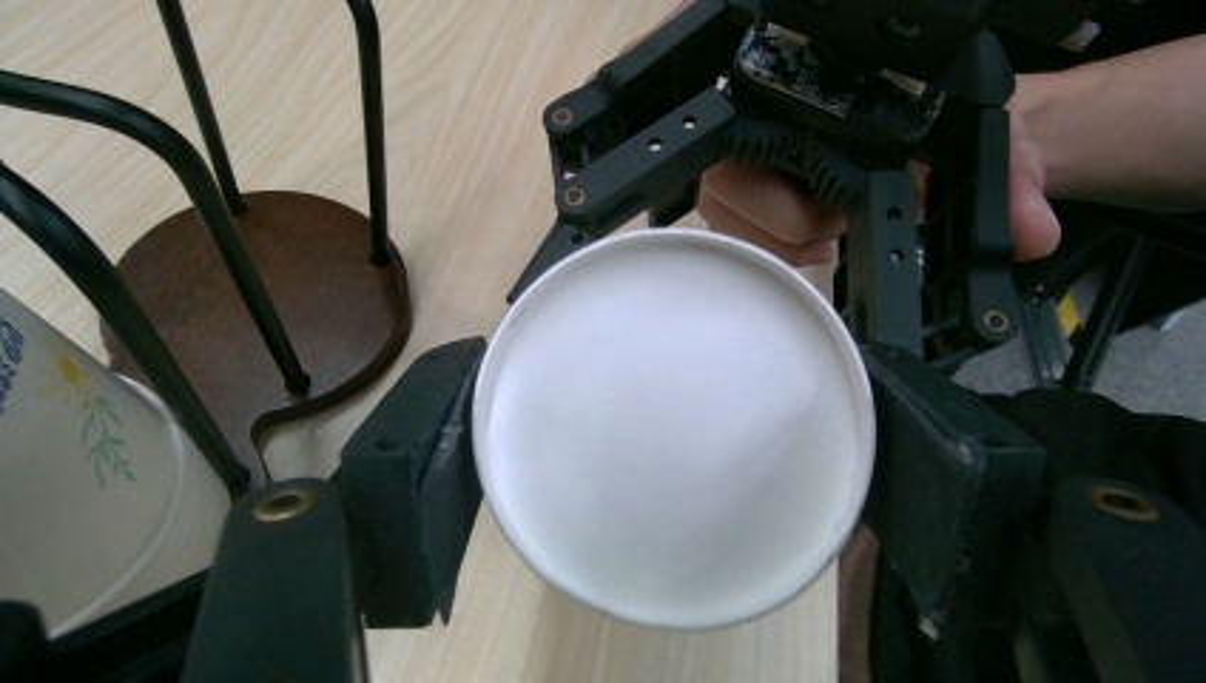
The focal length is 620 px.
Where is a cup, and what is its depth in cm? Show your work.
Pixel: (675, 416)
Opposite edges: (473, 428), (871, 428)
Size in the image = 871 - 473 = 398 px
Physical size ≈ 5.1 cm
Distance = focal length · physical size / size in the image = 620 · 5.1 / 398 = 7.9 cm
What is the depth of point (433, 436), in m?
0.076
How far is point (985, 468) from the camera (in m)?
0.066
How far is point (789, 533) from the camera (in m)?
0.077
